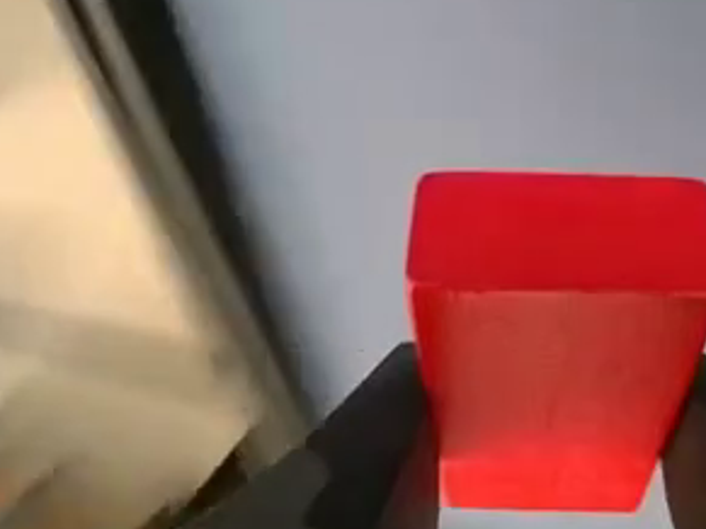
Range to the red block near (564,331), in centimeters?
Close to 7.9 cm.
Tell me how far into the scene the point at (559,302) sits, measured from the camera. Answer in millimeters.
76 mm, roughly.
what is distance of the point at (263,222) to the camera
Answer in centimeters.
I'd say 22.6 cm.
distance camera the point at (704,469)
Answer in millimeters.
Looks like 81 mm.
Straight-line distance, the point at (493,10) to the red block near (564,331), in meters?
Close to 0.088 m.
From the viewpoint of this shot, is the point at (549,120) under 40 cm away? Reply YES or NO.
YES
